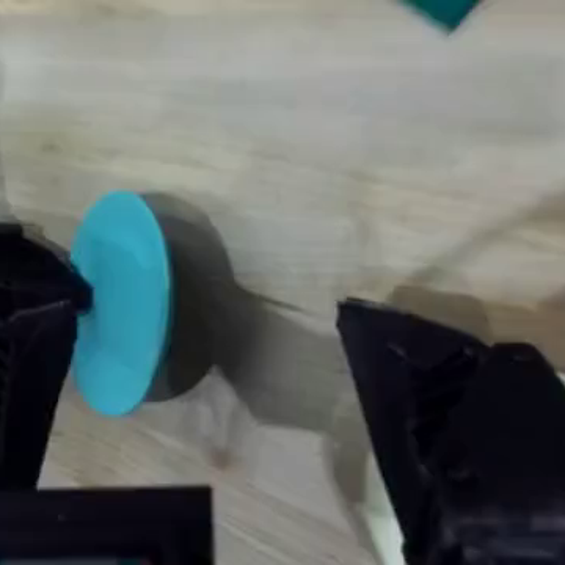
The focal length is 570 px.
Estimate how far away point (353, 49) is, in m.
0.259
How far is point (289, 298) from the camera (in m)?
0.271
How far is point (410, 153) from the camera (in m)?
0.245
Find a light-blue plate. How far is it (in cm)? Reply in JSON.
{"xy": [121, 261], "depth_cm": 30.1}
